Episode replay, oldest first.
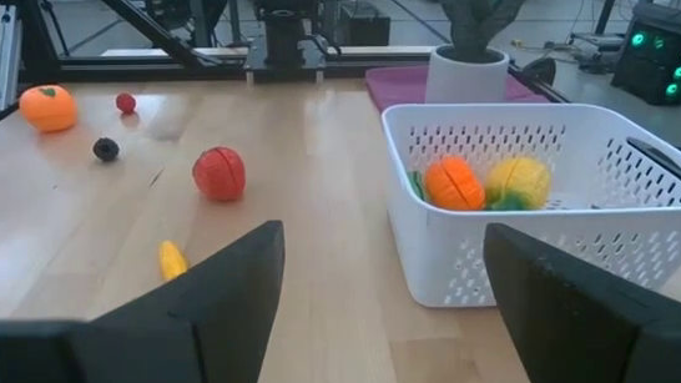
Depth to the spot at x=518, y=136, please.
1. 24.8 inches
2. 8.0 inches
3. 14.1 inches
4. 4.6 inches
3
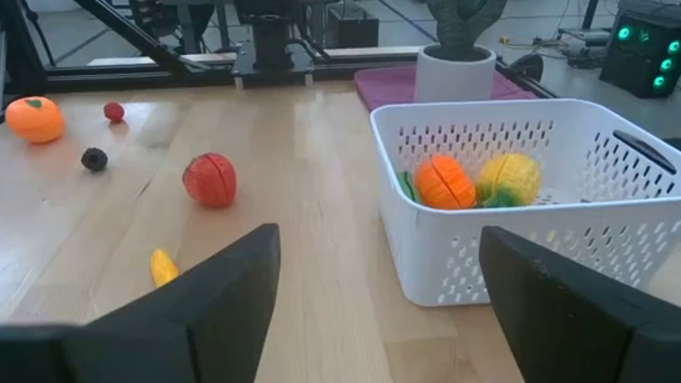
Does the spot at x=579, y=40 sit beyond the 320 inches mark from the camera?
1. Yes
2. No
2
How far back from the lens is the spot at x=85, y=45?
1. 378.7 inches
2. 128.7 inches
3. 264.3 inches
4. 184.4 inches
2
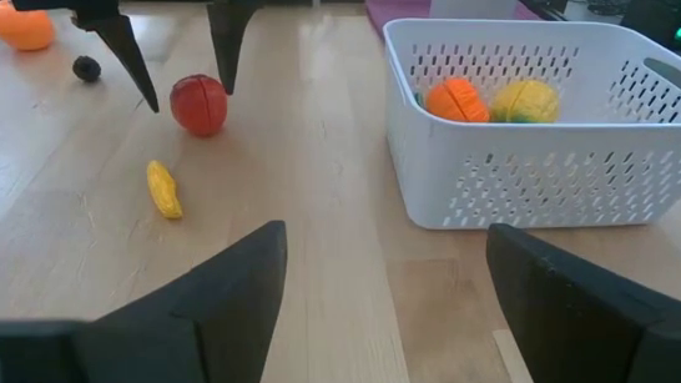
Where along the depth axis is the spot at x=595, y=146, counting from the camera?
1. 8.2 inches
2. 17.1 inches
1
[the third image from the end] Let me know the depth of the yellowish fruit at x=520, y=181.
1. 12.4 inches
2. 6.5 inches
1
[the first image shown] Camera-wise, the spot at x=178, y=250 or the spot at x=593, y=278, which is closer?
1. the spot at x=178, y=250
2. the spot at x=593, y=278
2
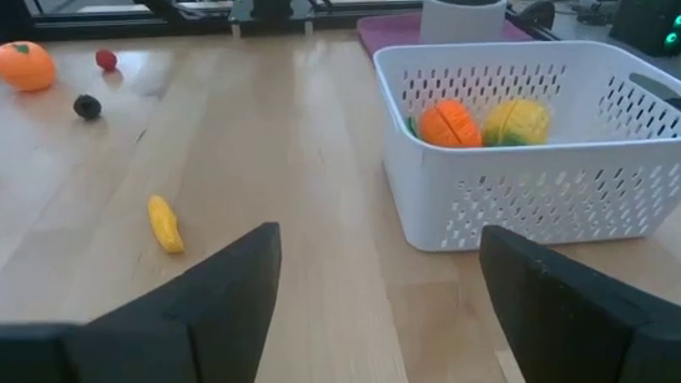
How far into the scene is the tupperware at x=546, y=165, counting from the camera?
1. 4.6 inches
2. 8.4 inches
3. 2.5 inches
2
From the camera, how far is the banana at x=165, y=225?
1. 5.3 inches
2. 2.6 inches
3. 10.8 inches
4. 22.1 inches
3
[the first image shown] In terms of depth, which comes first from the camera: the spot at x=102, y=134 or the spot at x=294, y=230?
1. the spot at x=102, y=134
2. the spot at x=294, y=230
2
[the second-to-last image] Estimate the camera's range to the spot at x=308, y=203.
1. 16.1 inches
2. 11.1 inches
2
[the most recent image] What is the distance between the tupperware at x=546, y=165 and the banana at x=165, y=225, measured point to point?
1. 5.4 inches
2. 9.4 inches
2
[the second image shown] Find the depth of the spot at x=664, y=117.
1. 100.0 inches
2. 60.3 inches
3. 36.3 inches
1
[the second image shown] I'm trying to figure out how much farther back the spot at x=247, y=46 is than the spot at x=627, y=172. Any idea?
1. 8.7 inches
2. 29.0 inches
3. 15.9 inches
3
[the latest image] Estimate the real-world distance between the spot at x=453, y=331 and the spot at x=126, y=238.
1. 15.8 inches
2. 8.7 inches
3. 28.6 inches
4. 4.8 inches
2
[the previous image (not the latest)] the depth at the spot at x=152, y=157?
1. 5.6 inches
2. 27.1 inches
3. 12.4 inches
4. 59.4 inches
3
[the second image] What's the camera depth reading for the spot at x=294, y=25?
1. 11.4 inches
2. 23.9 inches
2
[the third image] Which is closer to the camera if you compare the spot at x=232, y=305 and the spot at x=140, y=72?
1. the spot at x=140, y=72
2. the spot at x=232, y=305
2
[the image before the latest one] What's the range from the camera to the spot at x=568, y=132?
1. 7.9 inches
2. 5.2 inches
1
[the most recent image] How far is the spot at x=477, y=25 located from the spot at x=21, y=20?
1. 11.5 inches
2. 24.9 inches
2
